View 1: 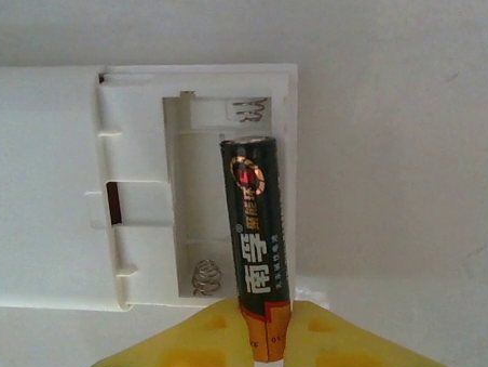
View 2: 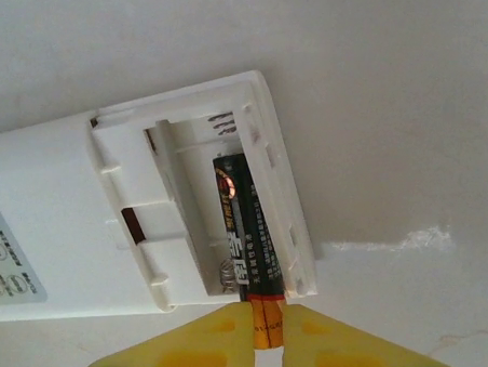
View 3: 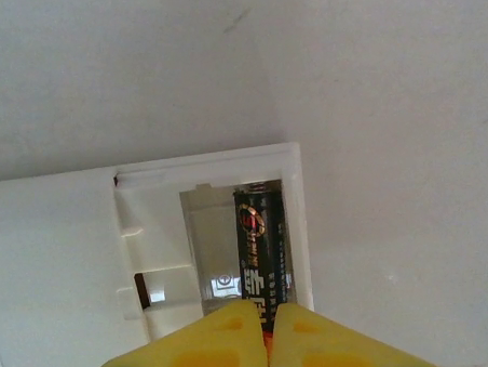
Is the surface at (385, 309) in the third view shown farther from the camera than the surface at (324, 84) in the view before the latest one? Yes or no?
Yes
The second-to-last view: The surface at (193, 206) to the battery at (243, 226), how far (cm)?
1.5
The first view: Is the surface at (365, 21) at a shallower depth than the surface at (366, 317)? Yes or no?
Yes
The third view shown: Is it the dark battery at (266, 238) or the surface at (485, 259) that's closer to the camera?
dark battery at (266, 238)
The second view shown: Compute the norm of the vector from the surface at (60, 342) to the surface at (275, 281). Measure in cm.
10.0
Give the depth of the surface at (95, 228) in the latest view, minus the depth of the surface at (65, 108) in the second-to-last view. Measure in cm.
-2.3
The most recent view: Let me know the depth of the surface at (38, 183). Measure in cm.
8.6
